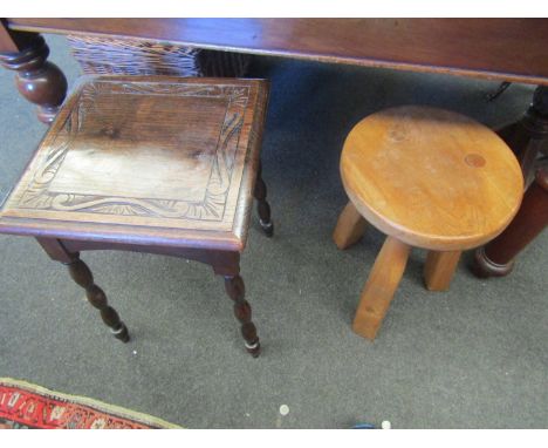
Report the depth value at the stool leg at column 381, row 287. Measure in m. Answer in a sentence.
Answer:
From where the picture was taken, the stool leg at column 381, row 287 is about 0.953 m away.
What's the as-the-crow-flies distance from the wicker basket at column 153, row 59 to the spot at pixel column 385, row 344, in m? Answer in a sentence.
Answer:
The wicker basket at column 153, row 59 and the spot at pixel column 385, row 344 sit about 0.749 m from each other.
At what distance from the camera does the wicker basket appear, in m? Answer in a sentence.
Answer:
The camera sees the wicker basket at a depth of 1.122 m.
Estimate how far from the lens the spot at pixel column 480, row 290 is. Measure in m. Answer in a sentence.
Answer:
The camera is separated from the spot at pixel column 480, row 290 by 1.128 m.
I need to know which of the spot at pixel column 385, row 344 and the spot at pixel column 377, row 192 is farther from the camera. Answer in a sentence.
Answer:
Of the spot at pixel column 385, row 344 and the spot at pixel column 377, row 192, the one farther from the camera is the spot at pixel column 385, row 344.
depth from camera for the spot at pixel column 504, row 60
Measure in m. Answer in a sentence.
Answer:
Looking through the camera, the spot at pixel column 504, row 60 is about 0.719 m away.
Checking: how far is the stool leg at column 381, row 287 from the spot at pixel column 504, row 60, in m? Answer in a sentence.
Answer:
A string stretched from the stool leg at column 381, row 287 to the spot at pixel column 504, row 60 would measure 0.422 m.
